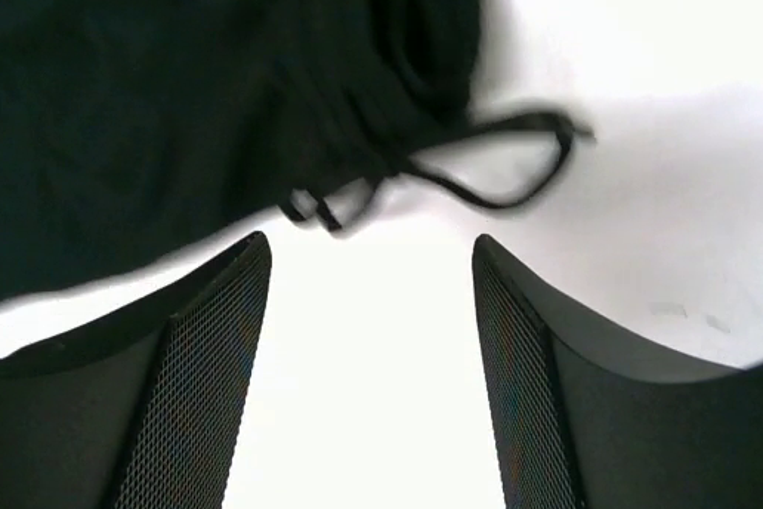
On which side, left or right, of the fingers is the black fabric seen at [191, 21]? left
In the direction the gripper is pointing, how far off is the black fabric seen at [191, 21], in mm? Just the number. 140
